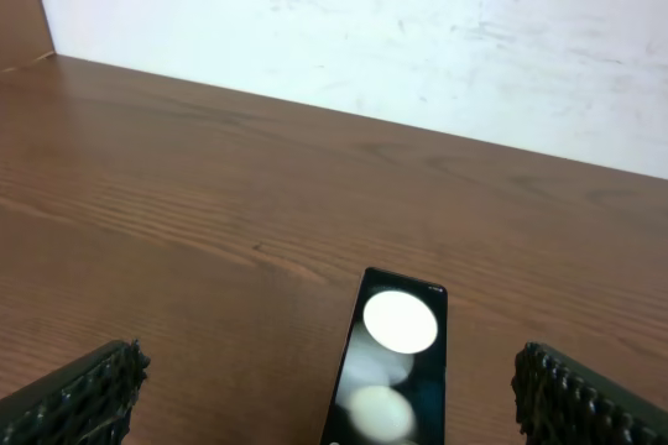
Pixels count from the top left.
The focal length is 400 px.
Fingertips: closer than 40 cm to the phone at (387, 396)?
yes

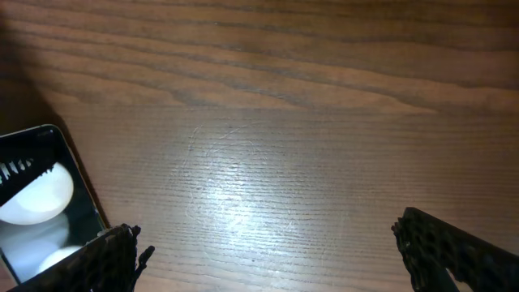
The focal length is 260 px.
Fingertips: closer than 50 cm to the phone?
yes

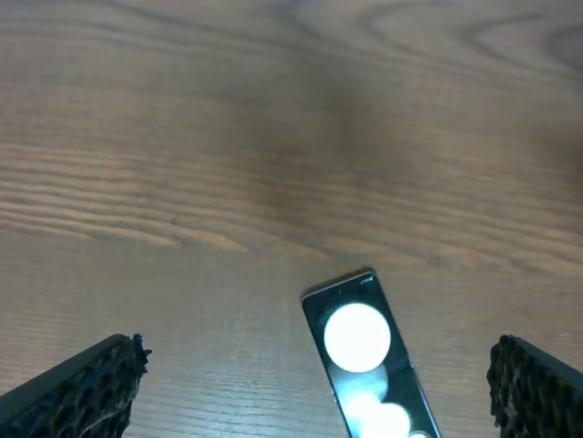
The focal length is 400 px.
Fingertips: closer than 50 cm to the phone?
yes

